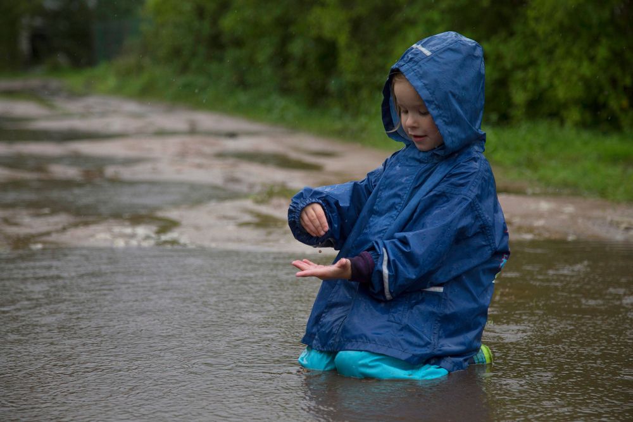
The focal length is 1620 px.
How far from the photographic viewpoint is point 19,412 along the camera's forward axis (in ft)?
16.0

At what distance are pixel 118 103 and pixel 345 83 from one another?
442 inches

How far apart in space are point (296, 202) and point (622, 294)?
274 centimetres

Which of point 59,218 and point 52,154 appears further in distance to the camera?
point 52,154

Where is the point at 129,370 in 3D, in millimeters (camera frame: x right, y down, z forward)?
(-644, 549, 5586)

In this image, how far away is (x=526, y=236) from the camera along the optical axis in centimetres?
1032

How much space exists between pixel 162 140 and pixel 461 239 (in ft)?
51.9

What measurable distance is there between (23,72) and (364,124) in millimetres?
51689

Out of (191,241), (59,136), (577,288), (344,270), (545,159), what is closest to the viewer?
(344,270)

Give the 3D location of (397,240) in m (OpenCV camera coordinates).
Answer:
(0.25, 0.09, 5.07)

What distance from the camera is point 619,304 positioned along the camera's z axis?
7414mm

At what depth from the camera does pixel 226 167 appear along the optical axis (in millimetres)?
16547

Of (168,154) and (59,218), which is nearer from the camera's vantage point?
(59,218)

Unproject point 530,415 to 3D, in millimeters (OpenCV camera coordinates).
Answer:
(633, 604, 4797)

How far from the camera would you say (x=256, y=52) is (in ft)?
113

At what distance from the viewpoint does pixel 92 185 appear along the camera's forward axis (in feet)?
47.5

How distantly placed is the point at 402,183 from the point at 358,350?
632mm

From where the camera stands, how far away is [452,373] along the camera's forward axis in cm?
548

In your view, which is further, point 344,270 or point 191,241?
point 191,241

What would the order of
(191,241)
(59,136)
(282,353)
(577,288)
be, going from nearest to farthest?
1. (282,353)
2. (577,288)
3. (191,241)
4. (59,136)

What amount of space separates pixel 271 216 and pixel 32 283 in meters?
3.45

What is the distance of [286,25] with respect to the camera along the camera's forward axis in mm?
31687

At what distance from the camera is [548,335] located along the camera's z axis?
21.3 feet
